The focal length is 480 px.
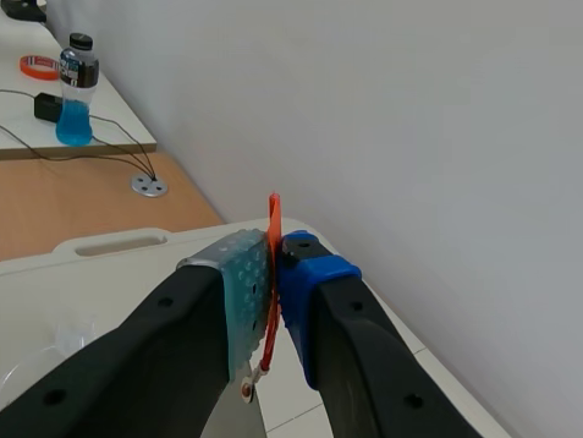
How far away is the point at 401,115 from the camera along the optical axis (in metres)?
0.655

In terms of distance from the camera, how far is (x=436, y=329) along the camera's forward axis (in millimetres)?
665

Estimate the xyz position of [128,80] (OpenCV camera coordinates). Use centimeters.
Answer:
(-41.1, -35.1, 124.9)

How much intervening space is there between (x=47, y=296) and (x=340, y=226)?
1.455ft

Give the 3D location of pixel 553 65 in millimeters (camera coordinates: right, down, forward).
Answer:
(280, -165, 499)

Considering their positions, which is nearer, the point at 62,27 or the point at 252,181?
the point at 252,181

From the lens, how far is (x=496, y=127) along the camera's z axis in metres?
0.556

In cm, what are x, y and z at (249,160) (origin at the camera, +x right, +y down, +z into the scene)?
(-7.8, -11.0, 92.6)

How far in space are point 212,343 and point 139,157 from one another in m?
1.070

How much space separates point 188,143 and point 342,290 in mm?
1032

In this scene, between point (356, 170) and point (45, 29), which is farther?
point (45, 29)

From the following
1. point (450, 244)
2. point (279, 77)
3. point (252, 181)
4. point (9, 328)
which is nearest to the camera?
point (9, 328)

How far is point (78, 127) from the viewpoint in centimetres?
104.3

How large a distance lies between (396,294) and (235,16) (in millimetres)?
573

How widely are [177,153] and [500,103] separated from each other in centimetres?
76.7

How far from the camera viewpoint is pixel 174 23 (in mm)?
1045

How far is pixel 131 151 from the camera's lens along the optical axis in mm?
1114

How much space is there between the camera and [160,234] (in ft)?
1.959

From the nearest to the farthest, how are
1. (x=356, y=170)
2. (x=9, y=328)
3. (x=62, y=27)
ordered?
(x=9, y=328)
(x=356, y=170)
(x=62, y=27)

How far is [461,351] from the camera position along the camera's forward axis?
64.1 centimetres

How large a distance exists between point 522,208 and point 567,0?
0.224 m

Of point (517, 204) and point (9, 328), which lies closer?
point (9, 328)

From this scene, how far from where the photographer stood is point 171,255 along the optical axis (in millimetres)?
570
